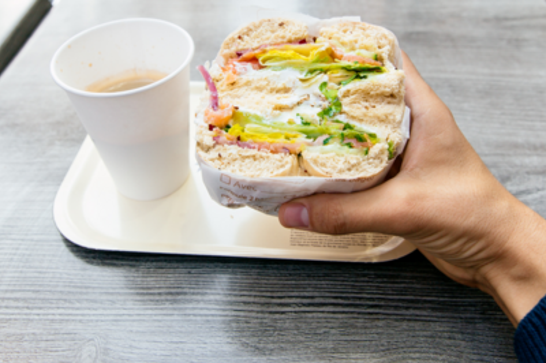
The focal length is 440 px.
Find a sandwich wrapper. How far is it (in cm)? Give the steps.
Pixel: (290, 186)
Endpoints: (251, 208), (396, 44)
Apparent size = sqrt((396 - 251)^2 + (208 - 44)^2) = 219 px
Actual size: about 11.7 cm
Distance = focal length * actual size / apparent size = 440 * 11.7 / 219 = 23.5 cm
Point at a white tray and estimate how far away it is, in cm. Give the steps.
Pixel: (193, 221)
Endpoints: (56, 197), (411, 251)
Apparent size = sqrt((411 - 56)^2 + (251 - 197)^2) = 359 px
Actual size: about 23.2 cm
Distance = focal length * actual size / apparent size = 440 * 23.2 / 359 = 28.4 cm
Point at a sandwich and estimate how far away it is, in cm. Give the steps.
Pixel: (302, 100)
Endpoints: (198, 113), (403, 92)
Apparent size = sqrt((403 - 198)^2 + (113 - 92)^2) = 206 px
Actual size: about 11.9 cm
Distance = focal length * actual size / apparent size = 440 * 11.9 / 206 = 25.4 cm
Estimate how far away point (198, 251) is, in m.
0.267
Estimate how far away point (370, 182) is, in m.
0.235
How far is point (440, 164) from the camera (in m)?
0.245
